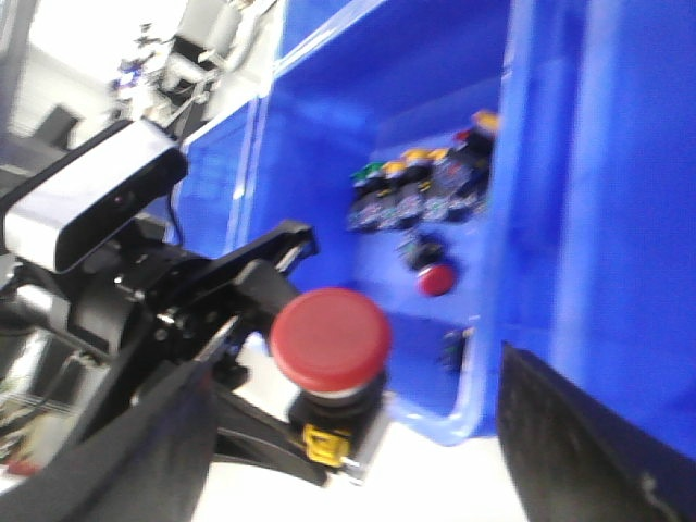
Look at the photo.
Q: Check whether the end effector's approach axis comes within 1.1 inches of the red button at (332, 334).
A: yes
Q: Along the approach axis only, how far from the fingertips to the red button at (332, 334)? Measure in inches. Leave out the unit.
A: 1.9
